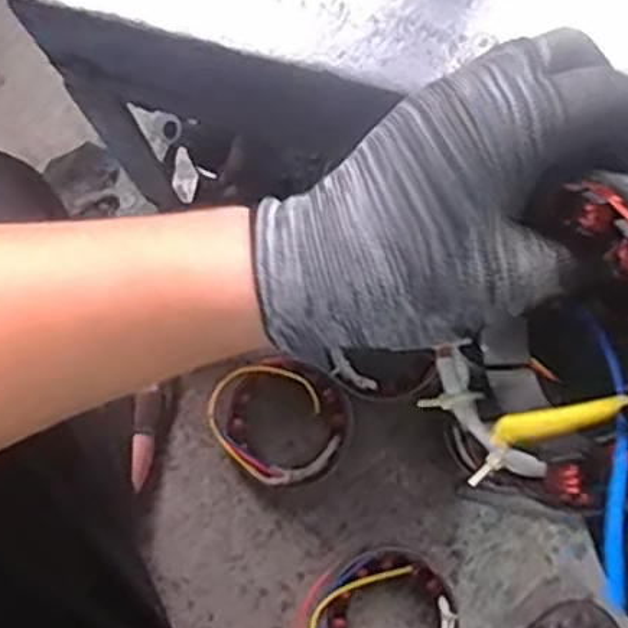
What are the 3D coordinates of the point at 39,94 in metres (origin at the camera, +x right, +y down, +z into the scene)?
(-0.293, -0.234, 0.899)

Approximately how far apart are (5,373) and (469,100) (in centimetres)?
19.4

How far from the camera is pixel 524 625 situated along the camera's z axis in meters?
0.815

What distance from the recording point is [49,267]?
314 mm

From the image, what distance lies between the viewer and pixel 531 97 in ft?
0.902

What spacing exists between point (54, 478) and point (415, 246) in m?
0.276

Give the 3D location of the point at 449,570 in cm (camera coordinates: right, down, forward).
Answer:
(12.7, 23.8, 83.0)

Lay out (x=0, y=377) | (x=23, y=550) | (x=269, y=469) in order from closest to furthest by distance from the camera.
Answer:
(x=0, y=377) → (x=23, y=550) → (x=269, y=469)

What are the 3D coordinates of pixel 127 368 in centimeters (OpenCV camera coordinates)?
(-7.1, 2.0, 33.2)

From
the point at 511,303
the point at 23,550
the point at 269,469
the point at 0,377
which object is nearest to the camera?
the point at 511,303

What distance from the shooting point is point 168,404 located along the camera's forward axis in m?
0.840

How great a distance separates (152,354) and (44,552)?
20.5 cm

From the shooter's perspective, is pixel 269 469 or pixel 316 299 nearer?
pixel 316 299

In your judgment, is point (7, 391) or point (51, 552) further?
point (51, 552)

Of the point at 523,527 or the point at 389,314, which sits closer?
the point at 389,314

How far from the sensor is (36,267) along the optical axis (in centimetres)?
31.3

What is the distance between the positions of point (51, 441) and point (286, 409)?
382 millimetres

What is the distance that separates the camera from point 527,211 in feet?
0.969

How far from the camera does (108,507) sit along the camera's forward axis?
1.602ft

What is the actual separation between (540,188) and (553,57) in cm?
4.7

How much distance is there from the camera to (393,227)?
28.4cm

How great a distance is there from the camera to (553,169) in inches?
11.30

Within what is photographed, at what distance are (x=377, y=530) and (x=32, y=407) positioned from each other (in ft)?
1.796
